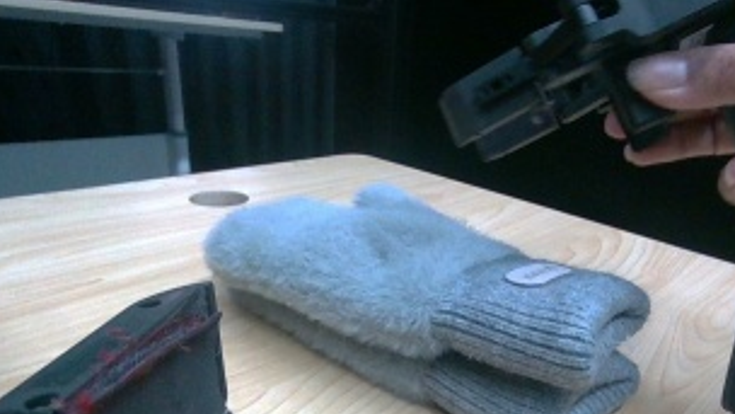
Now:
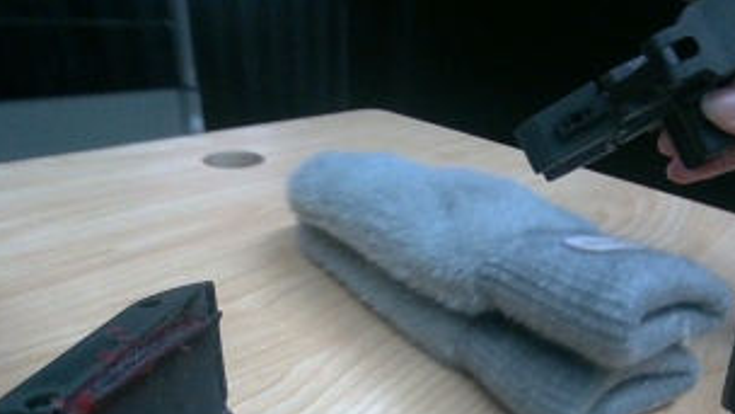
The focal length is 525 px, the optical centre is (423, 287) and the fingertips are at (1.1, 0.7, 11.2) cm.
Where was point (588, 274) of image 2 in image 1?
[541, 312]
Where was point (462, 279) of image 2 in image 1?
[417, 329]
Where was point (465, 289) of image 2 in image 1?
[421, 337]
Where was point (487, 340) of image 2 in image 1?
[453, 374]
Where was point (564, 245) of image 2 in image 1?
[508, 282]
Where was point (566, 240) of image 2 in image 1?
[508, 276]
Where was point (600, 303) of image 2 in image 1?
[560, 340]
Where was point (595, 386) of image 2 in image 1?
[563, 404]
